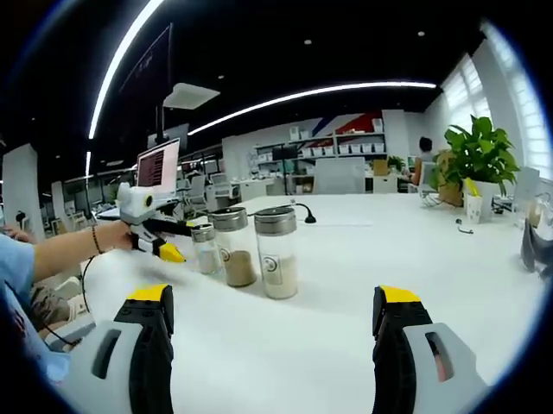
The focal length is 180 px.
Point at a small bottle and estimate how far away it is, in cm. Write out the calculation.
Position in the image: (275, 223)
Edge pixels: (259, 253), (294, 252)
Apparent span = √((294 - 259)² + (253 - 252)²) = 35 px
Physical span ≈ 4.6 cm
Depth = focal length × physical span / apparent span = 180 × 4.6 / 35 = 23.7 cm
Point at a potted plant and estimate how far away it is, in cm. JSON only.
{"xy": [394, 161], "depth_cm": 251.1}
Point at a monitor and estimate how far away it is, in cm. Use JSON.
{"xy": [156, 163], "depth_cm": 66.8}
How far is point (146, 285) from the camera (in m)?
0.263
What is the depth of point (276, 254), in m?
0.223
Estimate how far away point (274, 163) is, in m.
5.343
